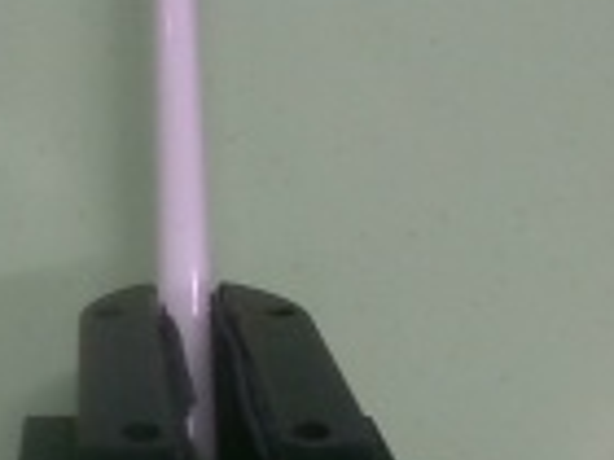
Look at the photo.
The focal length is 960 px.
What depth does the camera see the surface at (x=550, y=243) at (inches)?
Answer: approximately 6.2 in
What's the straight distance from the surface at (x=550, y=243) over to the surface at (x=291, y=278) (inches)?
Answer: approximately 1.8 in
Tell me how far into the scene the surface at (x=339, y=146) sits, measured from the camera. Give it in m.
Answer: approximately 0.145 m
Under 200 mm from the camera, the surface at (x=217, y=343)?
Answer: yes
